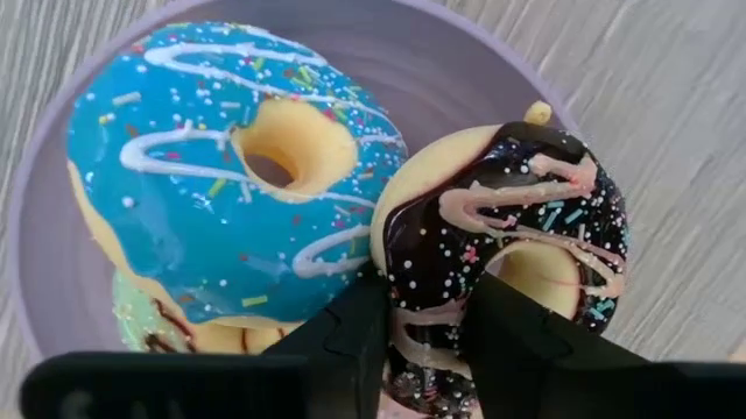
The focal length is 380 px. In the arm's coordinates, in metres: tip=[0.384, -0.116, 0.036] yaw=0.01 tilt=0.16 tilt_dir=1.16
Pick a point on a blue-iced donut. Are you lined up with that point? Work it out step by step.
Blue-iced donut: at (222, 175)
Spot straight below the gripper: (411, 278)
Gap right in the picture ≈ -0.044 m
Gap up in the picture ≈ 0.032 m
Picture right, in the arm's axes = (cos(yaw), sin(yaw)) = (cos(0.01), sin(0.01)) = (1.000, 0.010)
Picture up, in the arm's axes = (-sin(yaw), cos(yaw)) = (-0.010, 1.000)
Move = gap right × picture right + gap up × picture up = -0.044 × (1.000, 0.010) + 0.032 × (-0.010, 1.000) = (-0.044, 0.032) m
Goal = tip + move = (0.384, -0.116) + (-0.044, 0.032) = (0.340, -0.084) m
Length of the move = √((-0.044)² + 0.032²) = 0.054 m
Lined up (within 0.02 m)? 0.054 ≥ 0.02, so no
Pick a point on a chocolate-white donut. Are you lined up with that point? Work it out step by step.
Chocolate-white donut: at (512, 221)
Spot straight below the gripper: (411, 278)
Gap right in the picture ≈ 0.018 m
Gap up in the picture ≈ 0.022 m
Picture right, in the arm's axes = (cos(yaw), sin(yaw)) = (cos(0.01), sin(0.01)) = (1.000, 0.010)
Picture up, in the arm's axes = (-sin(yaw), cos(yaw)) = (-0.010, 1.000)
Move = gap right × picture right + gap up × picture up = 0.018 × (1.000, 0.010) + 0.022 × (-0.010, 1.000) = (0.018, 0.022) m
Goal = tip + move = (0.384, -0.116) + (0.018, 0.022) = (0.402, -0.094) m
Length of the move = √(0.018² + 0.022²) = 0.028 m
Lined up (within 0.02 m)? 0.028 ≥ 0.02, so no
